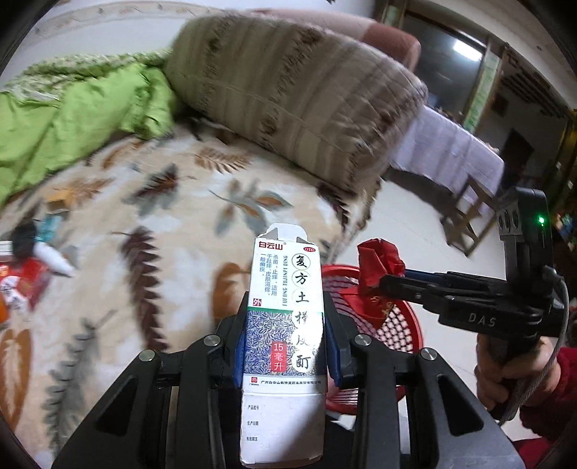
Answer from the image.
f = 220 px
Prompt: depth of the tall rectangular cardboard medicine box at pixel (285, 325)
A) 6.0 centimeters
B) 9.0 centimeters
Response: B

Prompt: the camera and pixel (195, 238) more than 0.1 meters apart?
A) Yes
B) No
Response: A

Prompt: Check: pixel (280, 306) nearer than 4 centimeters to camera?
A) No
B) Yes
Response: A

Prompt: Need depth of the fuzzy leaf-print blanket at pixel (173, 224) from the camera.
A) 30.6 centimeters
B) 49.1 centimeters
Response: A

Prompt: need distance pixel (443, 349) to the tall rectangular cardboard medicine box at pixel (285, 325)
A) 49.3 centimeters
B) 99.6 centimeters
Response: B

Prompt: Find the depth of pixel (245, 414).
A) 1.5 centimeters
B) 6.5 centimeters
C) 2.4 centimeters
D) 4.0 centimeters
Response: B

